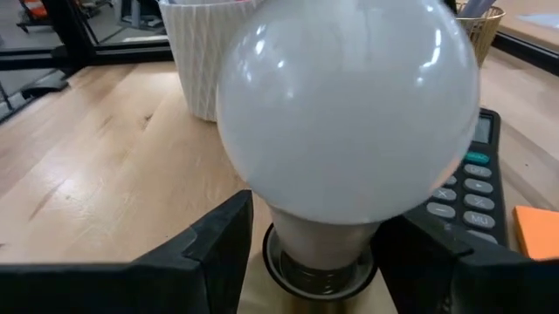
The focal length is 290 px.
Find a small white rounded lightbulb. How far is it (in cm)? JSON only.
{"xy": [350, 113], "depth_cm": 5.2}
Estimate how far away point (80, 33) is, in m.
0.469
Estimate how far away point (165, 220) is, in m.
0.210
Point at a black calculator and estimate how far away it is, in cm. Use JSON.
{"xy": [480, 188], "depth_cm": 18.2}
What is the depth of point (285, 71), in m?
0.054
